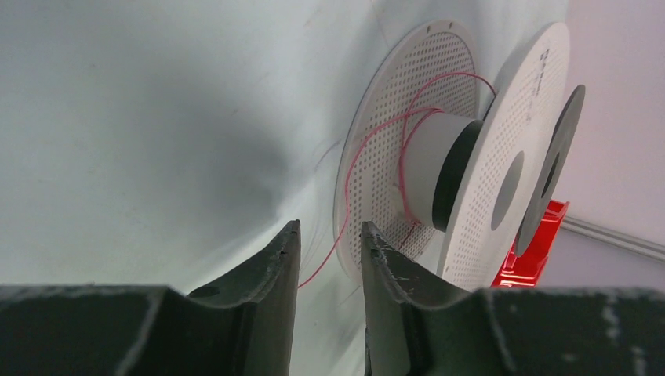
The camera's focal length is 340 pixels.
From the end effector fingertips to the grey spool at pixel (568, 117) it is 30.6 centimetres.
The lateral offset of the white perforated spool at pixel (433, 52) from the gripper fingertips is 6.5 centimetres to the right.
